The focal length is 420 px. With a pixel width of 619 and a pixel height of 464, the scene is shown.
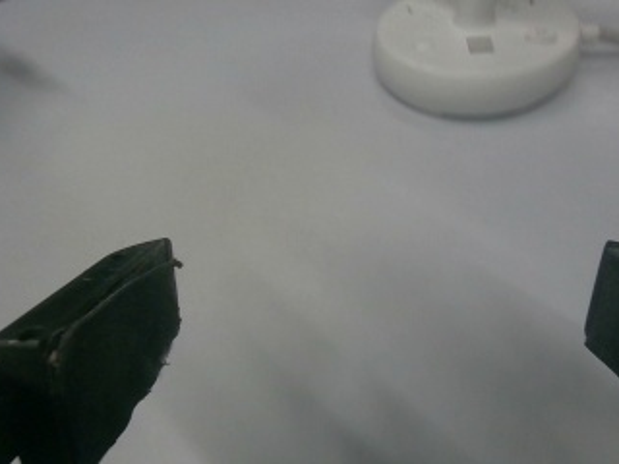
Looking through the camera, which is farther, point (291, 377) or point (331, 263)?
point (331, 263)

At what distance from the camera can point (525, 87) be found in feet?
0.682

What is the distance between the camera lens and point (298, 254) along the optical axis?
0.625 feet

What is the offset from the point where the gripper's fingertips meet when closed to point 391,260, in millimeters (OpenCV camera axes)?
(19, 6, 69)

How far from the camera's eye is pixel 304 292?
0.177 metres

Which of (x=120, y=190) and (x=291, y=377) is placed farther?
(x=120, y=190)

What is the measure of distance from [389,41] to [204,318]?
0.594 feet

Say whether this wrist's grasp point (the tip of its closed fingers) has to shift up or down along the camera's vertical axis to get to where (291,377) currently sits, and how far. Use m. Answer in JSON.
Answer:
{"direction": "down", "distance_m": 0.047}

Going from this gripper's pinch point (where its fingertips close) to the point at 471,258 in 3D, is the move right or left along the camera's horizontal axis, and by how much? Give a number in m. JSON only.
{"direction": "right", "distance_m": 0.052}

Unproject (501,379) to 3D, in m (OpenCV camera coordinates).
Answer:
(0.067, 0.052, 0.142)

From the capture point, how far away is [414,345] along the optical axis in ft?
0.508

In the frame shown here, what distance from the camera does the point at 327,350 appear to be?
0.523 feet

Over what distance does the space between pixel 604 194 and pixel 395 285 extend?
108 millimetres

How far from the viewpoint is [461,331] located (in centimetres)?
15.5

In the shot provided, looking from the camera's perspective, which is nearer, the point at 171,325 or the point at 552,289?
the point at 171,325

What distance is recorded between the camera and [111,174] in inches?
9.72

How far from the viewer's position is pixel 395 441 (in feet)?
0.446

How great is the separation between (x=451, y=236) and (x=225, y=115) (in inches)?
6.38

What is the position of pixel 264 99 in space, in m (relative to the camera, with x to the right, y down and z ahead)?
(-0.029, -0.085, 0.272)

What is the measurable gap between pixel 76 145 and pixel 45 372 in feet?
0.831

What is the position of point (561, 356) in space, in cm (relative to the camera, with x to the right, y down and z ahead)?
(9.0, 4.4, 14.3)

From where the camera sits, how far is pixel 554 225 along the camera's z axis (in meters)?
0.178

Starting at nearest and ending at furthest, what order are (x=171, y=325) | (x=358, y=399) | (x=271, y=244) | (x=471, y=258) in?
(x=171, y=325), (x=358, y=399), (x=471, y=258), (x=271, y=244)

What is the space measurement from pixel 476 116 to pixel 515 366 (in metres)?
0.140

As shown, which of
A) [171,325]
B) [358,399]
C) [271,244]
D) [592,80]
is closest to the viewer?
[171,325]

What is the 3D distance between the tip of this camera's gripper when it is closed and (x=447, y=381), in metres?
0.066

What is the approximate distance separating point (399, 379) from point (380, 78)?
0.192 meters
